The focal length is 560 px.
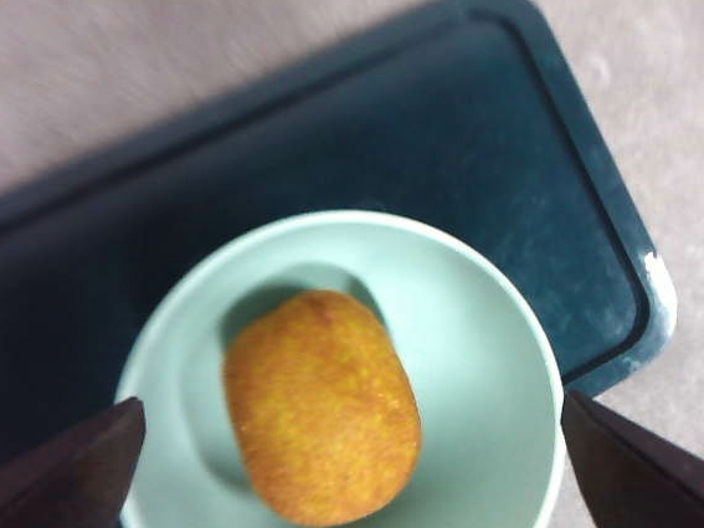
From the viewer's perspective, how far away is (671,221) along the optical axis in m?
0.236

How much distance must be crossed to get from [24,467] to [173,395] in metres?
0.088

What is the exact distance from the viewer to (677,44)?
242 millimetres

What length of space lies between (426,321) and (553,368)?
48 mm

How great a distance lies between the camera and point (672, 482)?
8.4 cm

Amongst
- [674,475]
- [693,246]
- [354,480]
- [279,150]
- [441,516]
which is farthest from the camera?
[693,246]

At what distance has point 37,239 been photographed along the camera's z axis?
0.202 meters

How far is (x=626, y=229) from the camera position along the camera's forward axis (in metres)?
0.226

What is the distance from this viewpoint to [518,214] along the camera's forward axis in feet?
0.736

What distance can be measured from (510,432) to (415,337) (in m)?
0.047

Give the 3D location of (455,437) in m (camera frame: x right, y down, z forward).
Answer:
(0.037, 0.062, 0.199)

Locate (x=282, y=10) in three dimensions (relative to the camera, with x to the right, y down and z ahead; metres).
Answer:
(-0.027, -0.098, 0.221)

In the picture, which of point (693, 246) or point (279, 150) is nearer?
point (279, 150)

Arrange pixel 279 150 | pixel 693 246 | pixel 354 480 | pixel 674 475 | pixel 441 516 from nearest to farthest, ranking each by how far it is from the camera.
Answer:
pixel 674 475, pixel 354 480, pixel 441 516, pixel 279 150, pixel 693 246

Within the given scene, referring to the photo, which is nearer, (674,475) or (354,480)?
(674,475)

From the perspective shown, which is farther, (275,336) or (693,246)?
(693,246)

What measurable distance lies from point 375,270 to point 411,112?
0.068 m

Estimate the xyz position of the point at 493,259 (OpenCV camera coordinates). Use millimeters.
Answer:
(56, -2, 222)

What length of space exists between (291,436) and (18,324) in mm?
110

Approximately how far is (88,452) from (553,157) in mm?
196

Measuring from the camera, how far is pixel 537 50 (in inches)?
8.95

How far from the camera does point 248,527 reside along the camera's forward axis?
194mm

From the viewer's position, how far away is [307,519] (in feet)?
0.558
